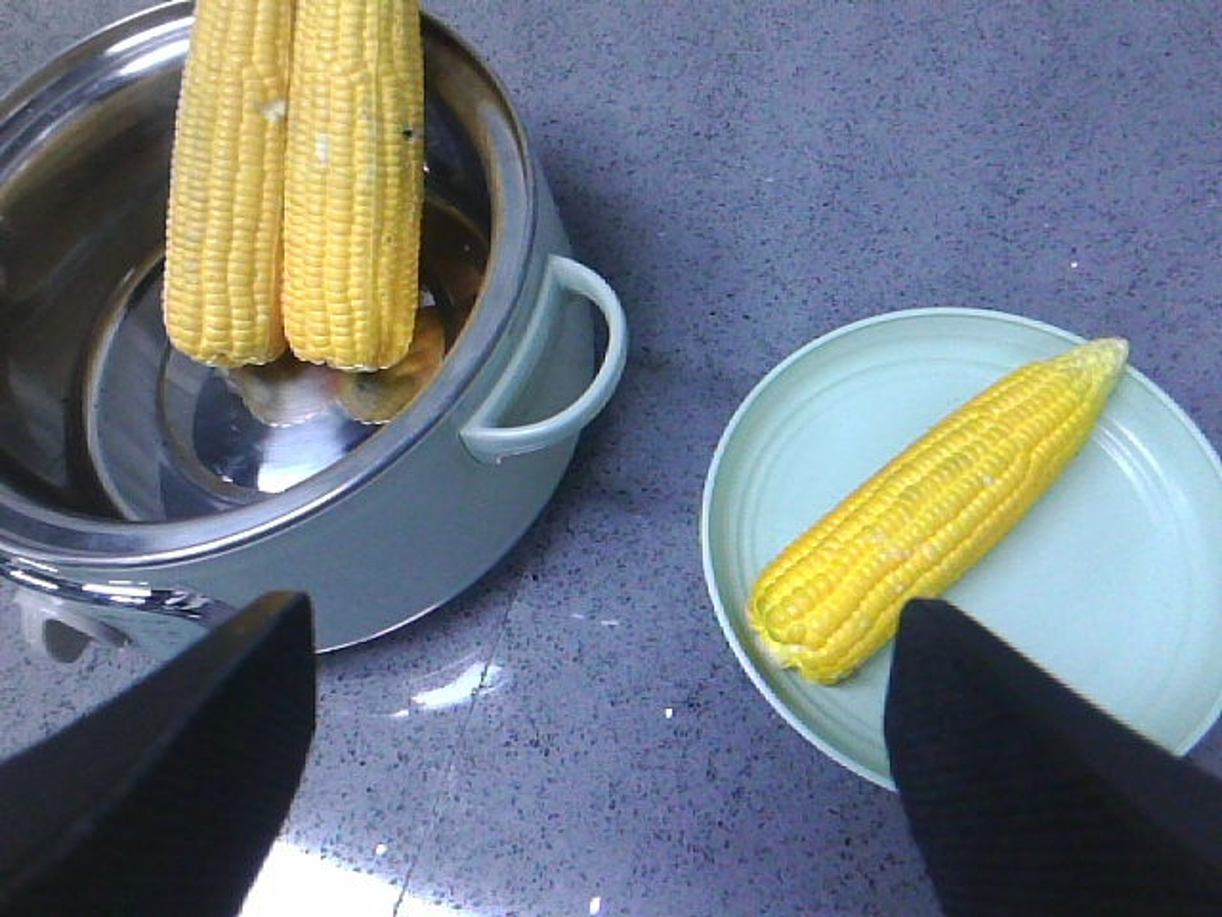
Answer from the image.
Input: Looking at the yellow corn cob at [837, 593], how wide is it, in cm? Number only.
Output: 4.5
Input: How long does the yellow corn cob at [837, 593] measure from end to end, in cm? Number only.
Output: 18.4
